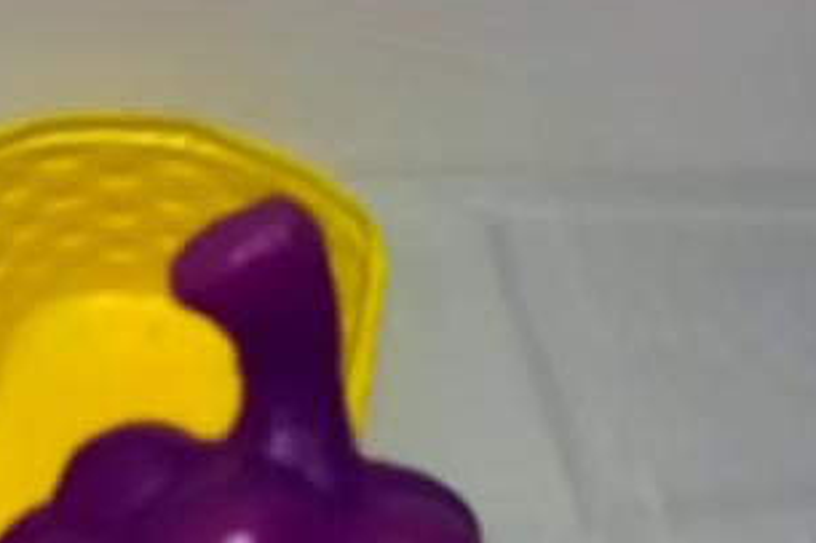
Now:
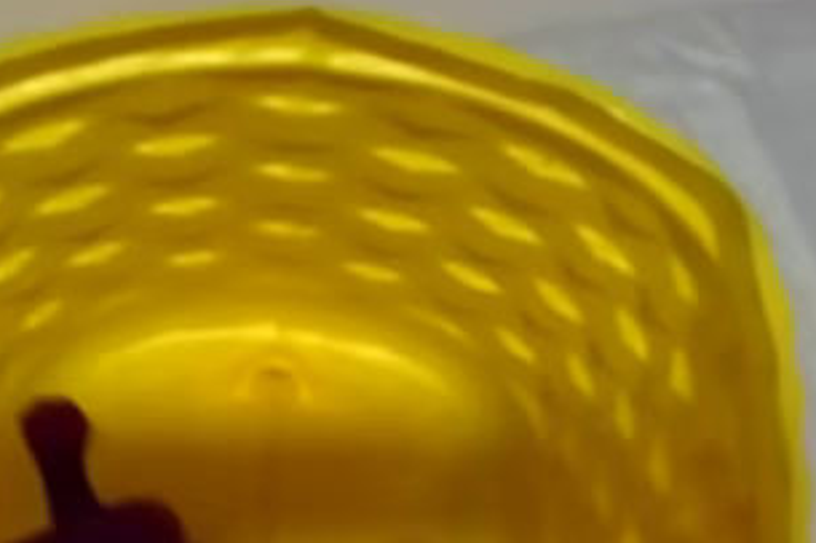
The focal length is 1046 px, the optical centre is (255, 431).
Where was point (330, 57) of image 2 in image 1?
[199, 147]
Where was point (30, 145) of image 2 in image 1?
[51, 168]
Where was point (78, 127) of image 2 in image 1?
[75, 163]
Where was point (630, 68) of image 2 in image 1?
[409, 201]
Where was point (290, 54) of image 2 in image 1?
[180, 142]
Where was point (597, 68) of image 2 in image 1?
[388, 198]
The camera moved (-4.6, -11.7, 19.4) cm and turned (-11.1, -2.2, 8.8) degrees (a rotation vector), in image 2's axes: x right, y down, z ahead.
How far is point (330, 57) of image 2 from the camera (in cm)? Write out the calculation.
Match in image 1: (199, 147)
Lens distortion: too large to triangulate
Depth ≈ 18.9 cm
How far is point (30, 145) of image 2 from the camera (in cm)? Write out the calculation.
Match in image 1: (51, 168)
Lens distortion: too large to triangulate
Depth ≈ 19.9 cm
